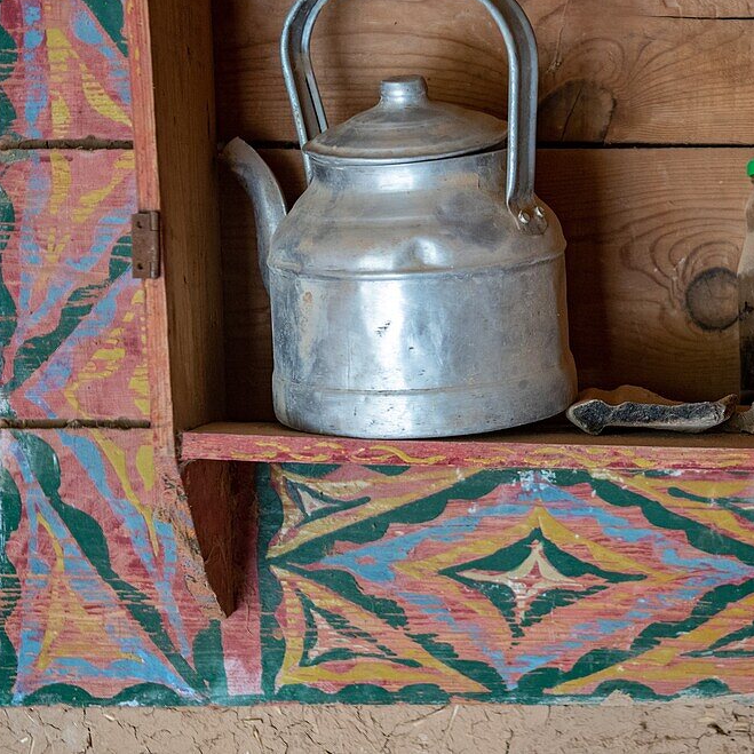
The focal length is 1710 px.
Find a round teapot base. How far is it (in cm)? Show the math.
Location: (422, 409)
Edges: (275, 412), (573, 399)
Apparent size = sqrt((573 - 275)^2 + (412 - 399)^2) = 298 px
Real size: about 19.8 cm
Depth = focal length * real size / apparent size = 1710 * 19.8 / 298 = 113.6 cm
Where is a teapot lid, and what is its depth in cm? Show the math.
Location: (407, 128)
Edges: (304, 145), (501, 120)
Apparent size = sqrt((501 - 304)^2 + (145 - 120)^2) = 199 px
Real size: about 13.3 cm
Depth = focal length * real size / apparent size = 1710 * 13.3 / 199 = 114.3 cm
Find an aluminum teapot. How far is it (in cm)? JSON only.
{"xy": [413, 249], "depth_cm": 111.2}
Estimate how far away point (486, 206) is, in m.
1.136
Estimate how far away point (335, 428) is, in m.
1.137
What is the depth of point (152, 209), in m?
1.143
